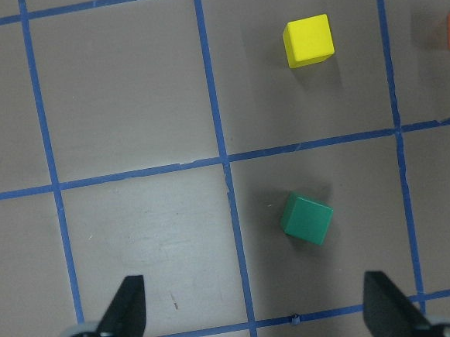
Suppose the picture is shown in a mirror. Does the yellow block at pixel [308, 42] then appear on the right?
No

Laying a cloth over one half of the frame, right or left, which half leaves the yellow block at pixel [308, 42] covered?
Right

